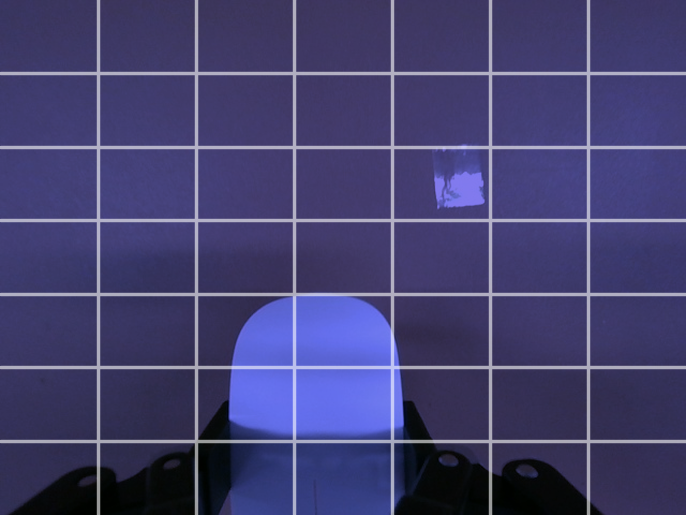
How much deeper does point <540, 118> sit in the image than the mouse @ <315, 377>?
Around 6.0 centimeters, I think.
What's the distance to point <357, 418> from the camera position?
It's roughly 14.0 centimeters from the lens.
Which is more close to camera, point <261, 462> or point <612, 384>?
Point <261, 462>, by the look of it.
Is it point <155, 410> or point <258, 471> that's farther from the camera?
Point <155, 410> sits farther back.
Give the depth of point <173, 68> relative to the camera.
I'd estimate 21.0 centimeters.
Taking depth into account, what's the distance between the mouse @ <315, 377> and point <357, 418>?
Best guess: 2.0 centimeters.
